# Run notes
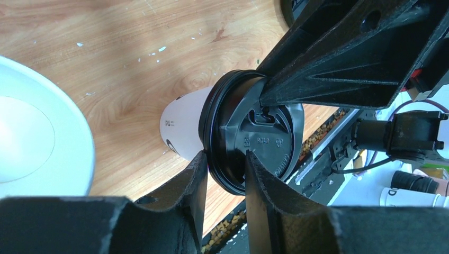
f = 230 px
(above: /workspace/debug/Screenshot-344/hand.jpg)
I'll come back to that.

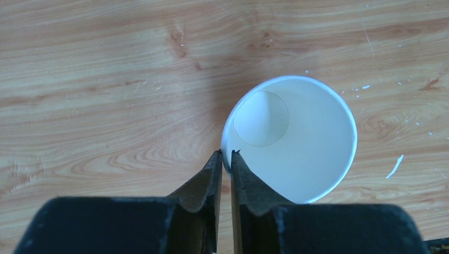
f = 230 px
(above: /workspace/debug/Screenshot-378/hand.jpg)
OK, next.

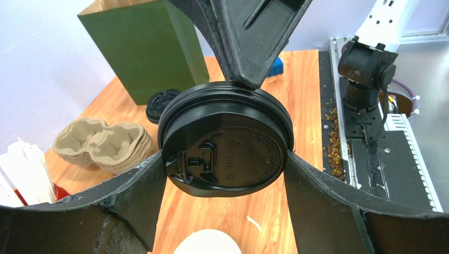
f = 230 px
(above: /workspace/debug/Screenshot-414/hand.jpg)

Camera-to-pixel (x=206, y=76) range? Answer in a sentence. Pixel (x=206, y=76) appears at a camera distance of 0.668m.
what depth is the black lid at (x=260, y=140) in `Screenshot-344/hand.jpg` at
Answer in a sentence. The black lid at (x=260, y=140) in `Screenshot-344/hand.jpg` sits 0.159m from the camera.
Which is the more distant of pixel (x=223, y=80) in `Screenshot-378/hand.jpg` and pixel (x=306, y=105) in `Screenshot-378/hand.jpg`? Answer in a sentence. Given pixel (x=223, y=80) in `Screenshot-378/hand.jpg` and pixel (x=306, y=105) in `Screenshot-378/hand.jpg`, the farther one from the lens is pixel (x=223, y=80) in `Screenshot-378/hand.jpg`.
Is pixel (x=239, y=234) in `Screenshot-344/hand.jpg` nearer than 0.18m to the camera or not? No.
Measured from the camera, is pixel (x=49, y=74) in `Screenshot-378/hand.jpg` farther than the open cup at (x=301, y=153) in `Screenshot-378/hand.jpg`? Yes.
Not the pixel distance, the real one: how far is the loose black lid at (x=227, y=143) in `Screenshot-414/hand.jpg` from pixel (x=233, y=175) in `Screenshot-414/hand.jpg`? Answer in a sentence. The distance from the loose black lid at (x=227, y=143) in `Screenshot-414/hand.jpg` to pixel (x=233, y=175) in `Screenshot-414/hand.jpg` is 0.028m.
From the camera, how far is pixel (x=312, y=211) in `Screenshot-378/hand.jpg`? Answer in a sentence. Pixel (x=312, y=211) in `Screenshot-378/hand.jpg` is at a depth of 0.033m.
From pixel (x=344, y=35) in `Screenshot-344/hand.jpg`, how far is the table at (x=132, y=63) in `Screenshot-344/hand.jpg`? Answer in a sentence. The distance from pixel (x=344, y=35) in `Screenshot-344/hand.jpg` to the table at (x=132, y=63) in `Screenshot-344/hand.jpg` is 0.178m.
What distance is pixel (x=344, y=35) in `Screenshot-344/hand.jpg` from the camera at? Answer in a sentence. The camera depth at pixel (x=344, y=35) in `Screenshot-344/hand.jpg` is 0.106m.
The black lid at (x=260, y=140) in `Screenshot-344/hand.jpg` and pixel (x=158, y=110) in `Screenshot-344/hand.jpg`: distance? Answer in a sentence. distance from the black lid at (x=260, y=140) in `Screenshot-344/hand.jpg` to pixel (x=158, y=110) in `Screenshot-344/hand.jpg` is roughly 0.119m
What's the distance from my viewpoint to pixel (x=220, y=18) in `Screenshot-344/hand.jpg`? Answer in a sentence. Relative to the camera, pixel (x=220, y=18) in `Screenshot-344/hand.jpg` sits at a depth of 0.266m.
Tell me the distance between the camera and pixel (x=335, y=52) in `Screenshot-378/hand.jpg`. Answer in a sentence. Measured from the camera, pixel (x=335, y=52) in `Screenshot-378/hand.jpg` is 0.243m away.
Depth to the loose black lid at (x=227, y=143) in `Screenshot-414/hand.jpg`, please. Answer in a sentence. Along the camera's viewing axis, the loose black lid at (x=227, y=143) in `Screenshot-414/hand.jpg` is 0.130m out.
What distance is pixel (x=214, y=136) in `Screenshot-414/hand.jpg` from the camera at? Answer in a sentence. From the lens, pixel (x=214, y=136) in `Screenshot-414/hand.jpg` is about 0.127m away.
